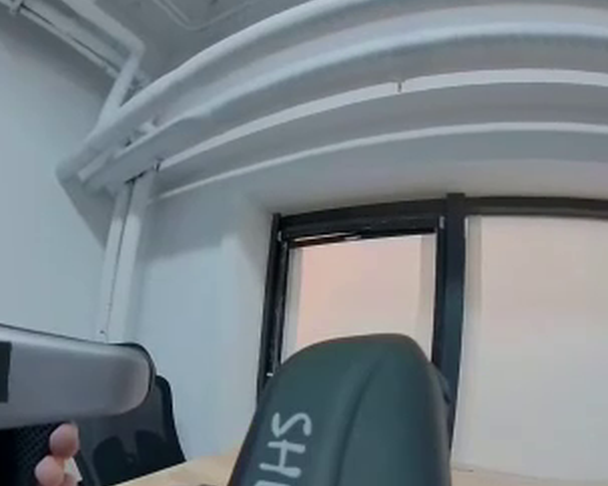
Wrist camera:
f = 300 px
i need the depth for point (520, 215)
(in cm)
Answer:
121 cm
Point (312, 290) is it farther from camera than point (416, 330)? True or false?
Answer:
true
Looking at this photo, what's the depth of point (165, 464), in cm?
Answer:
94 cm
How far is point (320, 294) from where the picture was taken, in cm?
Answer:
155 cm
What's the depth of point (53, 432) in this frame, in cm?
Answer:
10 cm
